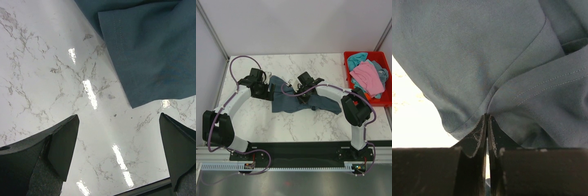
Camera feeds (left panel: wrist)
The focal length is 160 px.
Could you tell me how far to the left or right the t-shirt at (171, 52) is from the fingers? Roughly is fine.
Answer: right 7 centimetres
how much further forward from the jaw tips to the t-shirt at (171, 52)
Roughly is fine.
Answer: 10 centimetres
